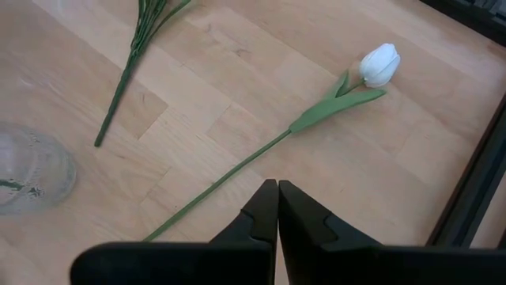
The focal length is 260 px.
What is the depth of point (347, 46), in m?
0.298
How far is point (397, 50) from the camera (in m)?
0.298
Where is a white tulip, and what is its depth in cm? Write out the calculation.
Location: (379, 65)
Edges: (362, 78), (398, 54)
Apparent size = sqrt((398 - 362)**2 + (78 - 54)**2) = 43 px
True size ~ 4.3 cm
Depth = focal length * true size / apparent size = 260 * 4.3 / 43 = 26.0 cm
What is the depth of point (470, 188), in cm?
24.1
